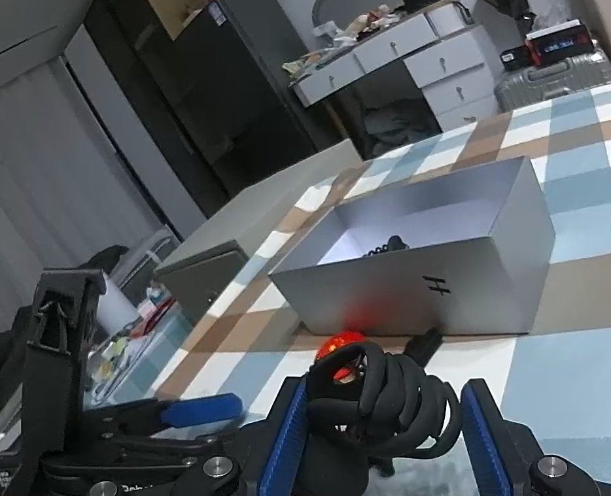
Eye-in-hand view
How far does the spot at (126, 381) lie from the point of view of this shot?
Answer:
0.9 m
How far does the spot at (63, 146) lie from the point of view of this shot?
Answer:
3.1 m
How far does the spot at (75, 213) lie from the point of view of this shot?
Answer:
3.1 m
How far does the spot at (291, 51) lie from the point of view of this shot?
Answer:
2.2 m
